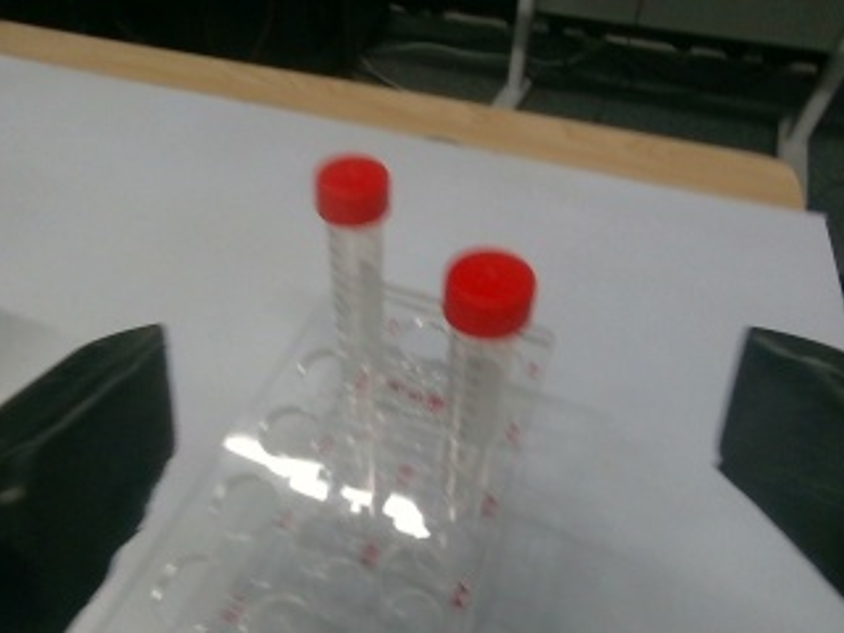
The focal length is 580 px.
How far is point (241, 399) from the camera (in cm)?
26.0
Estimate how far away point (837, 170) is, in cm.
140.4
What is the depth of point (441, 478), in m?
0.156
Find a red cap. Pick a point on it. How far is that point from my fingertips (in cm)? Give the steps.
Where the fingertips would meet: pixel (432, 349), depth ≈ 11.2 cm
Red cap: pixel (354, 175), depth ≈ 15.5 cm
Ahead = object depth - fingertip depth = 15.5 - 11.2 = 4.3 cm
Right of the fingertips ≈ -1.7 cm
Down from the fingertips ≈ -4.5 cm
Distance = √(ahead² + right² + down²) = √(4.3² + (-1.7)² + (-4.5)²) = 6.5 cm
